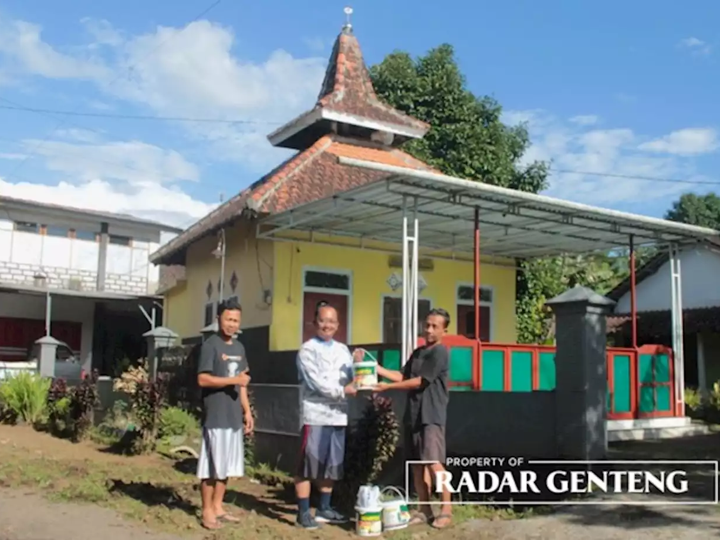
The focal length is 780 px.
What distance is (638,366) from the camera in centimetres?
1145

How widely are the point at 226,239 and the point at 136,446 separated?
223 inches

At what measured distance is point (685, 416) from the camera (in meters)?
12.4

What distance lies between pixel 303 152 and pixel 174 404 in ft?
18.9

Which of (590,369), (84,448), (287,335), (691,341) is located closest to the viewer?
(590,369)

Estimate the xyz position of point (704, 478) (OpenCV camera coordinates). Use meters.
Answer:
(3.42, 2.07, 7.74)

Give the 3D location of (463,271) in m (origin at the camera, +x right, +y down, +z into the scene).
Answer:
(2.10, 0.03, 15.87)

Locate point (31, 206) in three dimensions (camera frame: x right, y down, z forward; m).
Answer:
(-10.71, -2.06, 25.32)

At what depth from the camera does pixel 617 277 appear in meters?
26.5

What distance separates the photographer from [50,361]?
16.8 meters

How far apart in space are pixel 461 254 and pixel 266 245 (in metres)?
4.18

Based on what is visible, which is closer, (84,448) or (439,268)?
(84,448)

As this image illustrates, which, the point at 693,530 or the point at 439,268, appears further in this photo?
the point at 439,268

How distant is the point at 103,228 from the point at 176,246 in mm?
11669

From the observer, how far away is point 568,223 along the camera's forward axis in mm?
11966

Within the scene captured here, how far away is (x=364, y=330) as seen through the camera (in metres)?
14.4

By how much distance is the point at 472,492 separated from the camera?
7230 millimetres

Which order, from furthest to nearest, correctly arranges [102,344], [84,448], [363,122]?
[102,344]
[363,122]
[84,448]

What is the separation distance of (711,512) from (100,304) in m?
23.7

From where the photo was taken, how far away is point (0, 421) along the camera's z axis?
13951 mm

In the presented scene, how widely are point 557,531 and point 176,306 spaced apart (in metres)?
13.9

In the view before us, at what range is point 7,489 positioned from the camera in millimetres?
7774

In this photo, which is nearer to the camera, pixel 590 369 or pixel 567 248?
pixel 590 369
